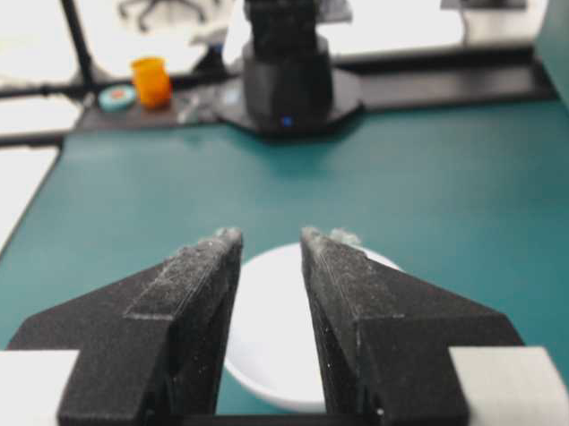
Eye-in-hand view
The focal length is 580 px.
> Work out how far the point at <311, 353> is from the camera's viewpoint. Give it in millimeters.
Approx. 456 mm
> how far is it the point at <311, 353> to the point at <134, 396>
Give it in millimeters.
Approx. 393 mm
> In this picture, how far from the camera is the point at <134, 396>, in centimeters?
Approx. 8 cm
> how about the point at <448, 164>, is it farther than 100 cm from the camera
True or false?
False
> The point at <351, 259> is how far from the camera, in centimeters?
Approx. 12 cm
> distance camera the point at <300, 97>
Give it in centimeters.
Approx. 86 cm
